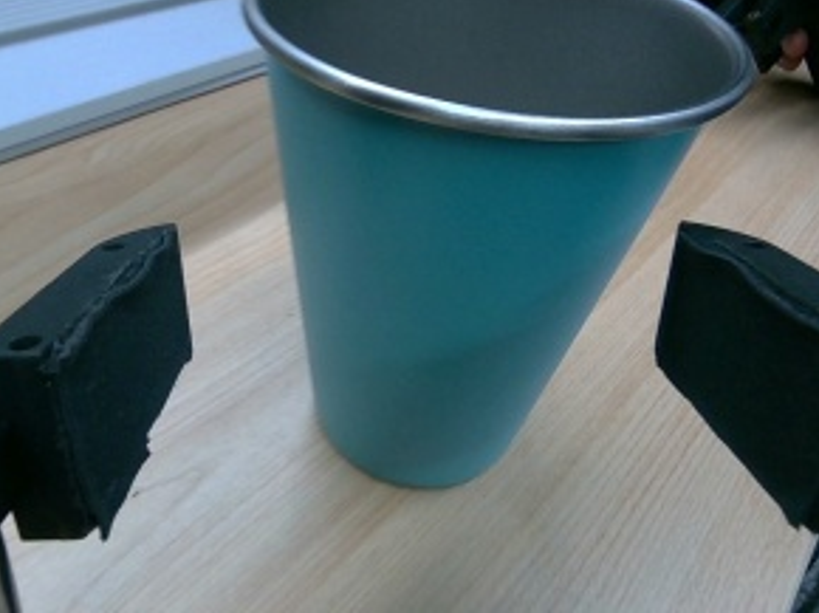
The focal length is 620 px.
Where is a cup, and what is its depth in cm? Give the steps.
Pixel: (461, 261)
Opposite edges: (268, 61), (603, 286)
Apparent size = sqrt((603 - 268)^2 + (286 - 61)^2) = 404 px
True size: about 6.9 cm
Depth = focal length * true size / apparent size = 620 * 6.9 / 404 = 10.6 cm
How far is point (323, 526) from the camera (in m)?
0.150
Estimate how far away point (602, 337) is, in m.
0.205
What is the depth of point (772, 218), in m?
0.270
